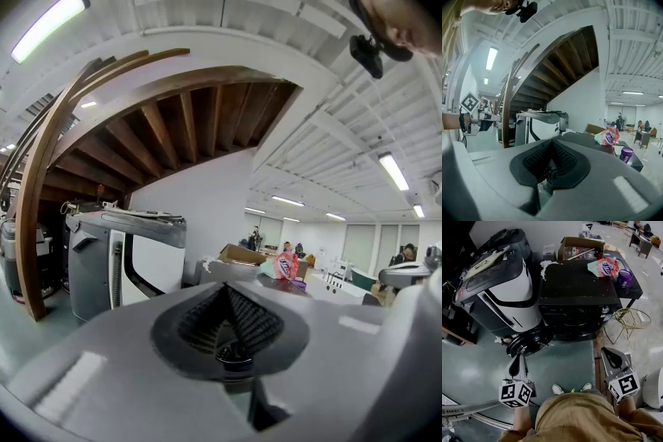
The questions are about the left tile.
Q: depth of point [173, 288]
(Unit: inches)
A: 24.9
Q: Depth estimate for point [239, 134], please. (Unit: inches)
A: 61.1
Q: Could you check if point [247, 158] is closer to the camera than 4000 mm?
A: yes
